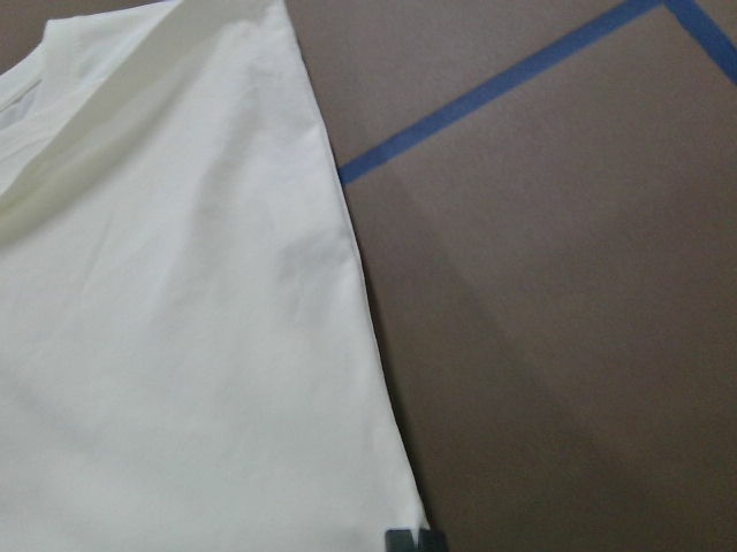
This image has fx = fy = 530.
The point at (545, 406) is 0 cm above the table.
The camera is 21 cm above the table.
